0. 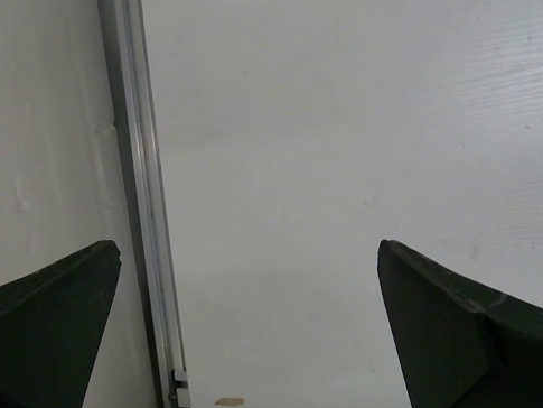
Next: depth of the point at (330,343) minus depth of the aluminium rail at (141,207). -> -0.087 m
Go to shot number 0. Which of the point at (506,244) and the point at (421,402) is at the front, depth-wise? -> The point at (421,402)
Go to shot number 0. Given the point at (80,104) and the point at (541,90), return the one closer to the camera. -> The point at (541,90)
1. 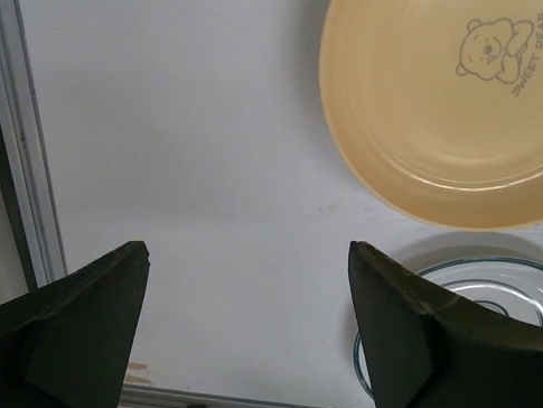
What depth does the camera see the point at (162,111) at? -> 0.281 m
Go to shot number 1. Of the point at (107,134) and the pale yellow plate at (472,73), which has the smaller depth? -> The pale yellow plate at (472,73)
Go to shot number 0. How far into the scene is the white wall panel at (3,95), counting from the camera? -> 0.363 m
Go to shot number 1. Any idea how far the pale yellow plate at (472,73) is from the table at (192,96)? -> 0.165 m
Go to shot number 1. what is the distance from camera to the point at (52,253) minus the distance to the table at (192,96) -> 0.085 m
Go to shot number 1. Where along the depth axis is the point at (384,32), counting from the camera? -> 0.236 m
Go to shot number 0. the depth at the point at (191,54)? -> 0.417 m
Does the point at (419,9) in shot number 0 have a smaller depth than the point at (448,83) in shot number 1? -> No
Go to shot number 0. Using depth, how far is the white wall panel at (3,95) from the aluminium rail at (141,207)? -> 0.175 m
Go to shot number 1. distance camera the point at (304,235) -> 0.317 m
